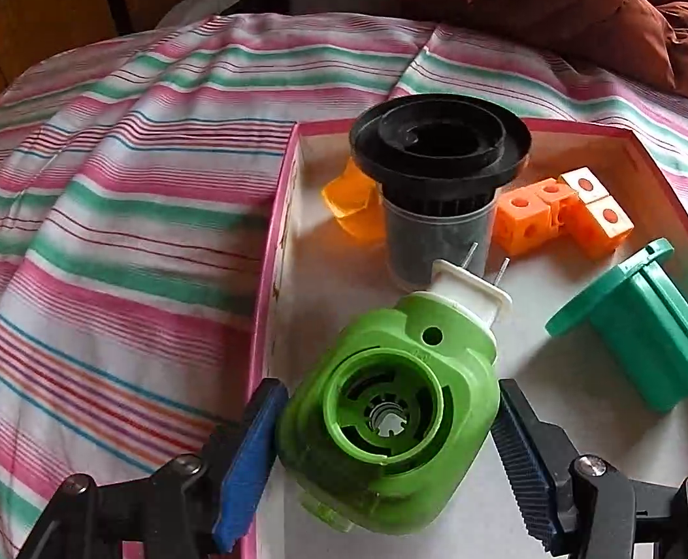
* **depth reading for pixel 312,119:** 23.7 centimetres
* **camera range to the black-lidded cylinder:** 10.9 centimetres
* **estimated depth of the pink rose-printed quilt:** not in the image
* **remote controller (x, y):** not in view
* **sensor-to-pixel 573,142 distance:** 17.9 centimetres
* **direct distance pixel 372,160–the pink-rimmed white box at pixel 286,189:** 6.2 centimetres
